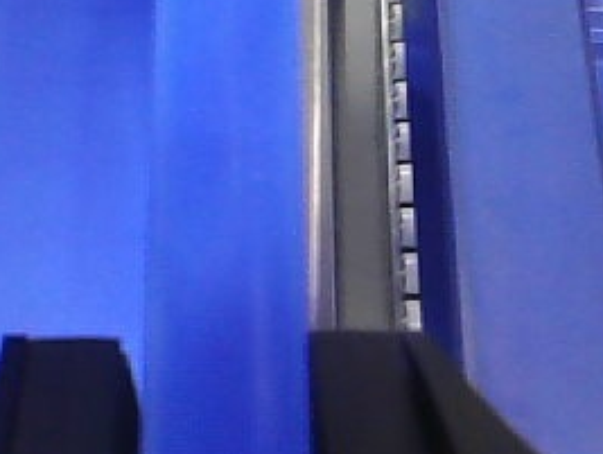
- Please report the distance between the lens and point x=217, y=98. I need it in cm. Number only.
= 12.2
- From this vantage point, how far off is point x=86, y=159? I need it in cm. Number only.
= 27.4
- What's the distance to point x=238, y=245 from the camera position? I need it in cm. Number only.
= 11.2
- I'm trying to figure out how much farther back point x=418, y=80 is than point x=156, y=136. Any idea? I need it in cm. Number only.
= 16.9
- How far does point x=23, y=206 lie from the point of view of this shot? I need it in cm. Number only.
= 26.7
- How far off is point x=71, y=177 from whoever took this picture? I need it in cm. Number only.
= 27.2
